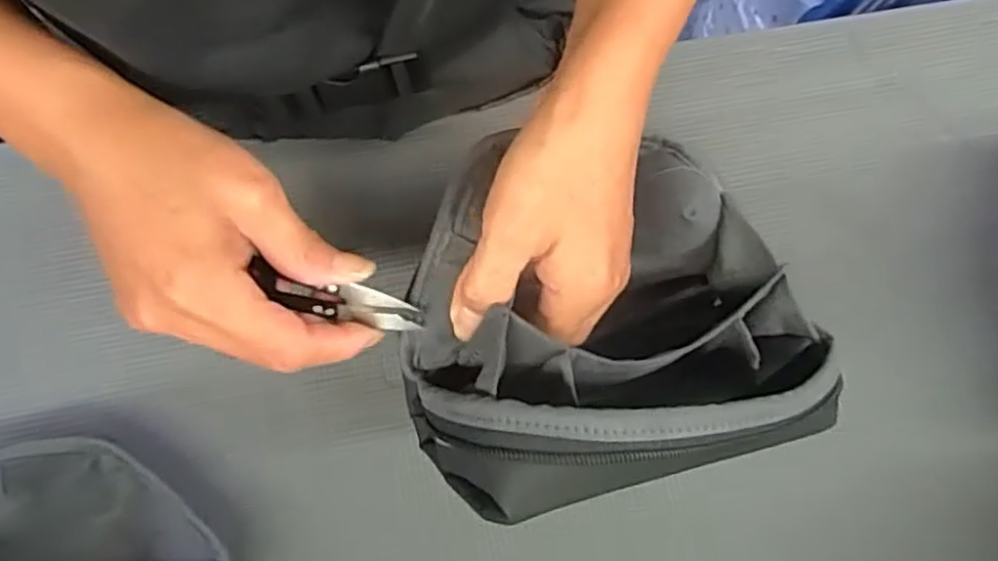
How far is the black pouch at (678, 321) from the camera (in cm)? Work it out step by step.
Edge pixels: (402, 338), (831, 338)
Actual size ≈ 17.6 cm
Apparent size = 831 - 402 = 429 px
Focal length ≈ 720 px
Distance from the camera = focal length · actual size / apparent size = 720 · 17.6 / 429 = 29.5 cm
